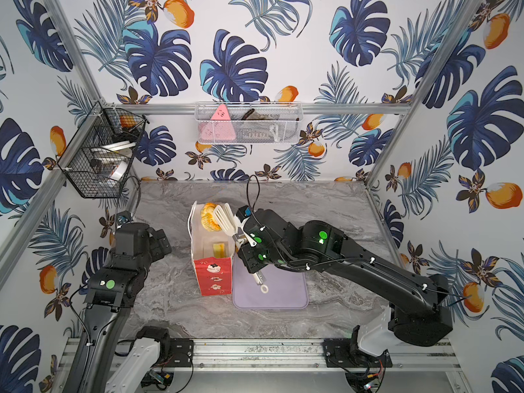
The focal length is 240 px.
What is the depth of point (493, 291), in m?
0.643
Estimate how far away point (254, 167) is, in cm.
120.5
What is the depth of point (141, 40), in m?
0.782
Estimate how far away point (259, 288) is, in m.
0.613
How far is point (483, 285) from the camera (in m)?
0.670
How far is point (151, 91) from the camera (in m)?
0.913
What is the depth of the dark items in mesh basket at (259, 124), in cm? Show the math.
Endpoints: (236, 124), (282, 124)
Real size ≈ 18.0 cm
Size in the image = 282 - 236 = 46 px
Distance = focal length × real size / size in the image = 240 × 18.0 / 46 = 93.9 cm
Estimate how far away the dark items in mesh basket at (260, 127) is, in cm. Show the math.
Endpoints: (260, 113), (260, 141)
Real size ≈ 11.1 cm
Size in the image = 141 - 113 = 28 px
Distance = focal length × real size / size in the image = 240 × 11.1 / 28 = 95.1 cm
